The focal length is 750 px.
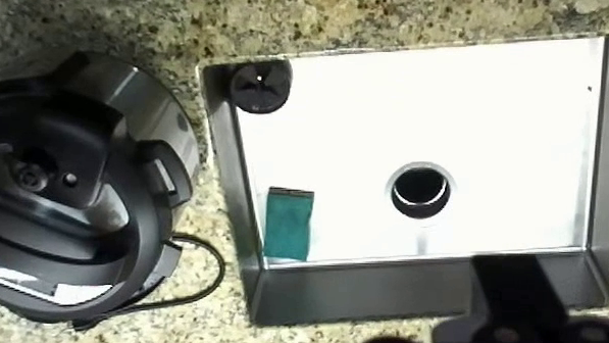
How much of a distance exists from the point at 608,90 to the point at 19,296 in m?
0.76

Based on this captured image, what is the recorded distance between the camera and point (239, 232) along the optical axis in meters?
1.03

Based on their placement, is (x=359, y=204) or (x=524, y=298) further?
(x=359, y=204)

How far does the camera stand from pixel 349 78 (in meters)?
1.04

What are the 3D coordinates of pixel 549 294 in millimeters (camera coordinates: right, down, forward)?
(48, 24, 142)

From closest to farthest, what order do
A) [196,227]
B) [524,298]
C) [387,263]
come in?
[524,298]
[196,227]
[387,263]

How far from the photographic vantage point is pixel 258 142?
1086 mm

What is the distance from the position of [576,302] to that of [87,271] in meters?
0.67

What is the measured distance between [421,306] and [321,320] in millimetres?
145

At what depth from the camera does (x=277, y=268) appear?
3.849 ft

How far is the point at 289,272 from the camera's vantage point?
116.5 centimetres

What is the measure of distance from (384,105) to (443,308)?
0.30 m

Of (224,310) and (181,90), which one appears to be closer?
(181,90)

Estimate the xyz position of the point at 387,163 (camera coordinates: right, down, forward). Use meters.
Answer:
(0.122, -0.011, 1.101)

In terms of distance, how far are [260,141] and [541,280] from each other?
0.95 meters

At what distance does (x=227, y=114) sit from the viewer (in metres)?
1.03

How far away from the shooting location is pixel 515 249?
1157 mm

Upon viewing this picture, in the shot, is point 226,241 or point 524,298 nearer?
point 524,298

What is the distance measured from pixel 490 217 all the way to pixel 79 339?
2.049ft

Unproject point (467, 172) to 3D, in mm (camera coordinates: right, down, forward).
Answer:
(243, 1, 1101)

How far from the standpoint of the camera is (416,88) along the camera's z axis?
104.1cm

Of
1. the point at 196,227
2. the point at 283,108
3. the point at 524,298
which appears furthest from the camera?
the point at 283,108

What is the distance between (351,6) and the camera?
846 millimetres
